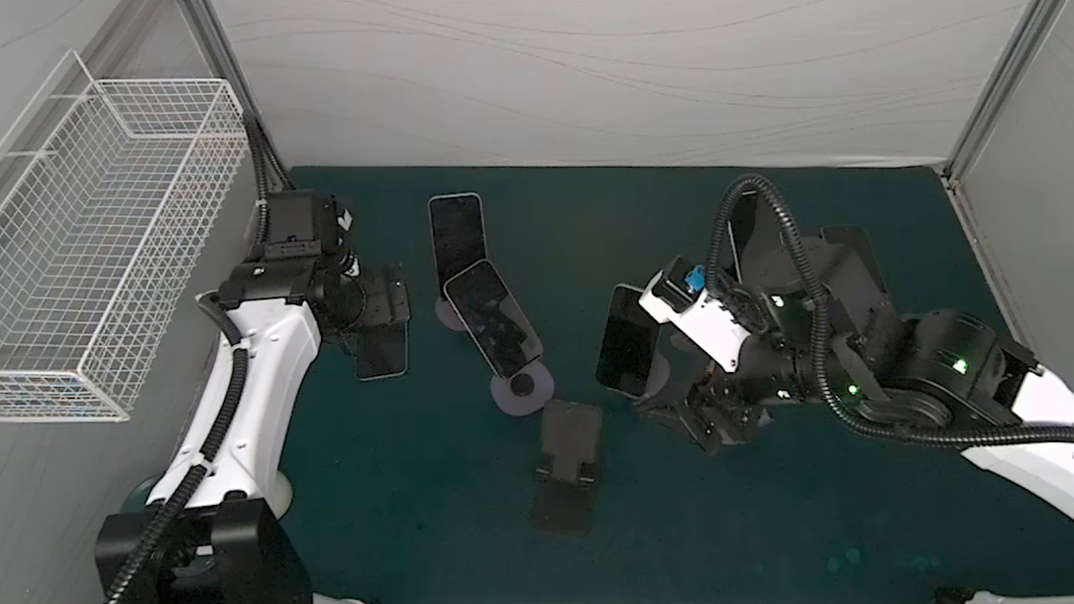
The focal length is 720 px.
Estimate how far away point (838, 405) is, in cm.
47.9
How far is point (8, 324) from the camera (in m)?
0.654
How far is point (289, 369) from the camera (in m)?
0.536
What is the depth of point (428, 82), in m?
1.124
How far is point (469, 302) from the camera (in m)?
0.897
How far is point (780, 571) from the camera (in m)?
0.833
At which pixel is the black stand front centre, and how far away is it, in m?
(567, 510), 0.871 m
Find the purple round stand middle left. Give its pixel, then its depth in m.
(529, 391), 0.975 m
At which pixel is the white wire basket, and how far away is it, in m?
(46, 289), 0.692 m
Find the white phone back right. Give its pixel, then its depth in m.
(765, 268), 0.513 m
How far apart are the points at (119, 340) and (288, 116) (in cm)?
64.4
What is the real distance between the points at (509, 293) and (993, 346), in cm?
59.6
